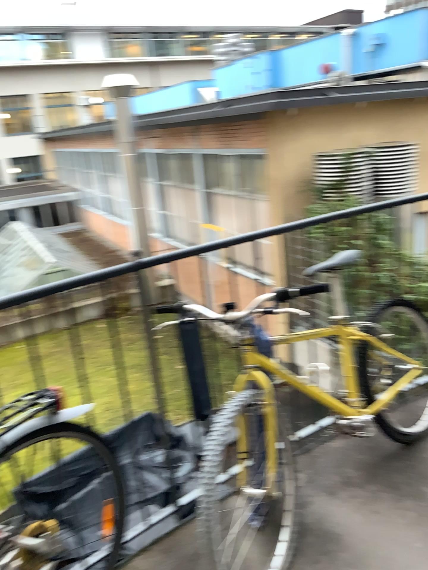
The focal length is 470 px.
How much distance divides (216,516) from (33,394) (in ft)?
2.70

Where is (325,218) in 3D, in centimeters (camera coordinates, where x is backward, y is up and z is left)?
(-201, 26, -48)

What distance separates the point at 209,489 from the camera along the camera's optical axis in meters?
1.36

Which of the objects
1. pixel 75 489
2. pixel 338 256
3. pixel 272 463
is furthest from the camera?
pixel 338 256

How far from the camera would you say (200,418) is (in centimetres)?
154

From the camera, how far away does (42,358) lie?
1396mm

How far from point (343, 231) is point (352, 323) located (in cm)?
40

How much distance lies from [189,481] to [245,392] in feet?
1.18

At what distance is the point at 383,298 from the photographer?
7.05ft

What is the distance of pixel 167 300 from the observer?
1.63 metres

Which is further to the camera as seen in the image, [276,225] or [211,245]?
[276,225]

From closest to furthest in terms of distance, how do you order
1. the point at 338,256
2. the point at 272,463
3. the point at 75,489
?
the point at 75,489, the point at 272,463, the point at 338,256

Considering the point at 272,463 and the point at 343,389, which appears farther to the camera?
the point at 343,389

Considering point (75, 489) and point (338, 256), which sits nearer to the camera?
point (75, 489)

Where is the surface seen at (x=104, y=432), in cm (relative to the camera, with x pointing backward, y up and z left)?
(-153, -49, 35)

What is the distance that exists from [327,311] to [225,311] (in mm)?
631

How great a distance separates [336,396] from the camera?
2121mm

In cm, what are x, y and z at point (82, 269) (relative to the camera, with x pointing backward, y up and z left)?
(-149, 3, 41)

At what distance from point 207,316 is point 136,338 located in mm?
253

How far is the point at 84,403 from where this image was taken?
147cm

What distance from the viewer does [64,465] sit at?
1439mm

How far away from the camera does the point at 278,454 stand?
2051 millimetres

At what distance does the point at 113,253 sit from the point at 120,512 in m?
0.88
